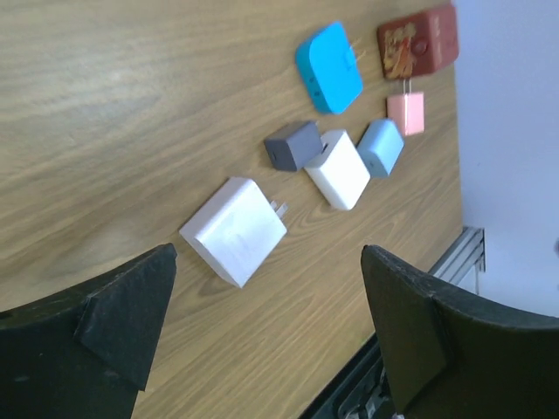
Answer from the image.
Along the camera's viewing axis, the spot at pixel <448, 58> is 0.332 meters out.
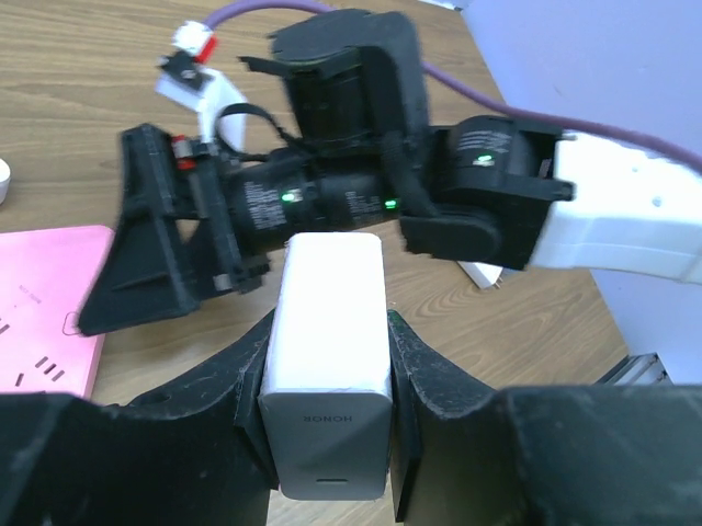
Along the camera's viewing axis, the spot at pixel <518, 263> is 0.240 meters out.
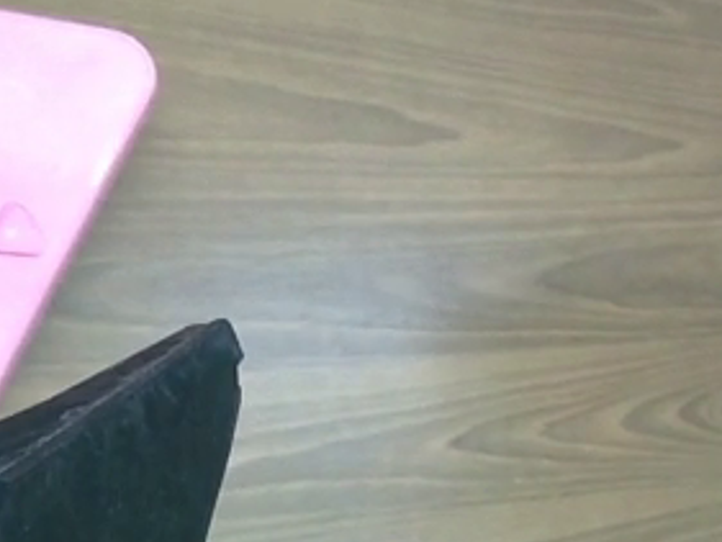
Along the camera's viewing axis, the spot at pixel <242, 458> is 0.365 meters out.
